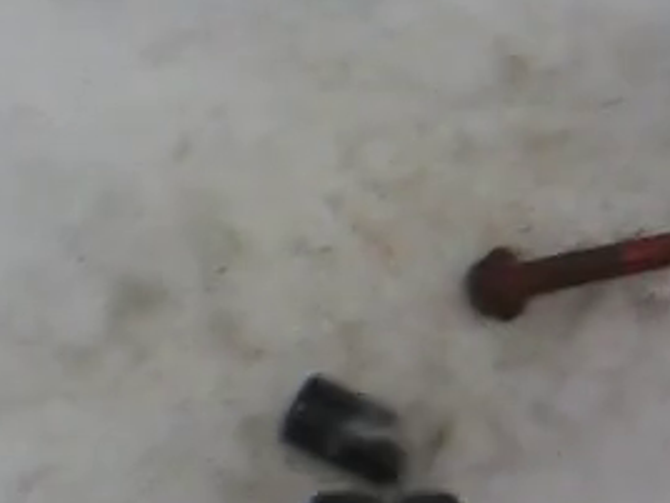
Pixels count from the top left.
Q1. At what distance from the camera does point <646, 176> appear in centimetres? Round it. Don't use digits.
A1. thirty-six centimetres

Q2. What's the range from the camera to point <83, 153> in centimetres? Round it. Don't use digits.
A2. thirty-three centimetres

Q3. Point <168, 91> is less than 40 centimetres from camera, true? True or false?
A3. true

